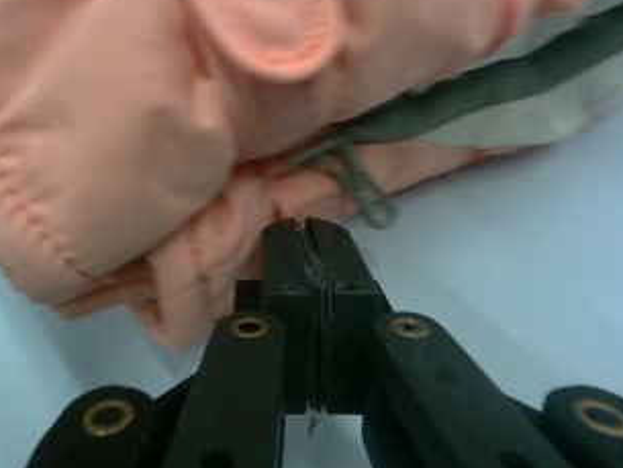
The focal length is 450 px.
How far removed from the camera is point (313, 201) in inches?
4.42

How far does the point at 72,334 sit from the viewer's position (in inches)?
5.24

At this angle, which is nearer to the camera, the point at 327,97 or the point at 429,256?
the point at 327,97

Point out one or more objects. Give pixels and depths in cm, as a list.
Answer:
- glove [135, 117]: 8.4 cm

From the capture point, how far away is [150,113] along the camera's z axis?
0.278 ft

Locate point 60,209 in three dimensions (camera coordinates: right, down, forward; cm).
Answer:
(-4.5, -0.4, 7.5)

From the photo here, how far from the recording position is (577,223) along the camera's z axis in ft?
0.45

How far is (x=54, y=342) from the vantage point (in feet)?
0.43

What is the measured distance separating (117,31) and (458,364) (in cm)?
8.4

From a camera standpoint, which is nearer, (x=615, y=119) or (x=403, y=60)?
(x=403, y=60)

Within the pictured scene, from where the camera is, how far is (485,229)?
0.14 m

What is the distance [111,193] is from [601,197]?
138 millimetres

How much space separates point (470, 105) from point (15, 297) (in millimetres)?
158

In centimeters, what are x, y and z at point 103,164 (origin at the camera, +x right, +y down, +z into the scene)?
(-4.0, -1.3, 8.2)

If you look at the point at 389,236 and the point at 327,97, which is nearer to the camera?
the point at 327,97

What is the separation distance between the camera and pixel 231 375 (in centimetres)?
5.8

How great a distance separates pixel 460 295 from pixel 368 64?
0.228 feet

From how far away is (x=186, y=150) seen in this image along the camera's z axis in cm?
9.2
